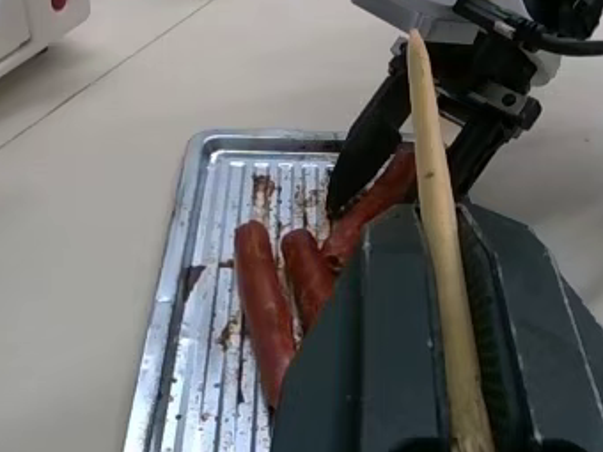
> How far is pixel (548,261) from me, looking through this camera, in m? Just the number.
0.076
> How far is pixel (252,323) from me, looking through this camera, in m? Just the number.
0.268
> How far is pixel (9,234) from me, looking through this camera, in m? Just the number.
0.322
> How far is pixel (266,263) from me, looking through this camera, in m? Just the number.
0.290
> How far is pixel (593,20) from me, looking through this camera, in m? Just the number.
0.309
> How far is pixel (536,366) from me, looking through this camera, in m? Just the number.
0.063
